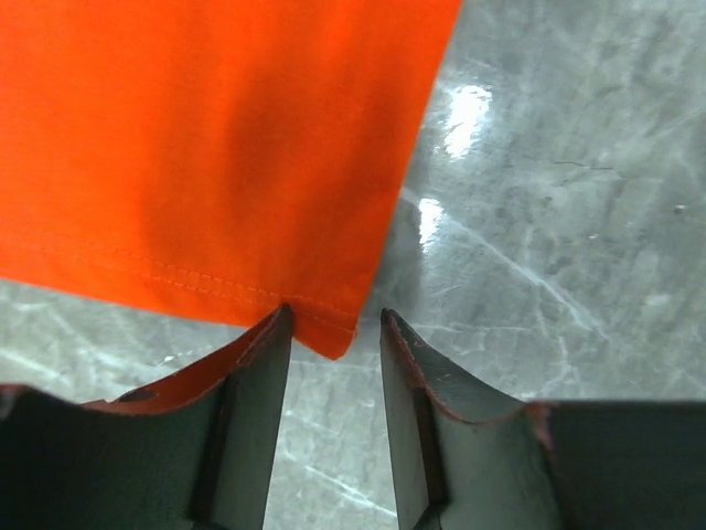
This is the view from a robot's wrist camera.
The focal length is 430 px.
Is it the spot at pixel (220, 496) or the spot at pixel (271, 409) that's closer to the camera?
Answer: Between the spot at pixel (220, 496) and the spot at pixel (271, 409), the one closer to the camera is the spot at pixel (220, 496).
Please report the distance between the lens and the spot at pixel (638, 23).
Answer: Relative to the camera, the spot at pixel (638, 23) sits at a depth of 0.109 meters.
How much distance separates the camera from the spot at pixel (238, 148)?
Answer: The distance between the lens and the spot at pixel (238, 148) is 0.124 meters.
